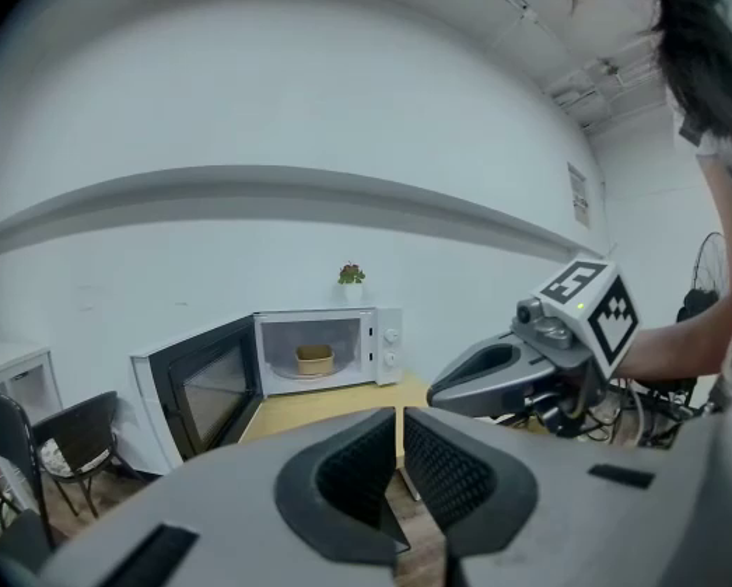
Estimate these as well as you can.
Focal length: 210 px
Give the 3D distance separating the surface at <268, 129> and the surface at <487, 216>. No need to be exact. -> about 117 centimetres
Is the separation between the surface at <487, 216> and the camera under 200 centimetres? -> yes
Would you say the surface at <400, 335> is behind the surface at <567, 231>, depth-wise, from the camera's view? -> no
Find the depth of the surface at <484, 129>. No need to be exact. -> about 96 centimetres
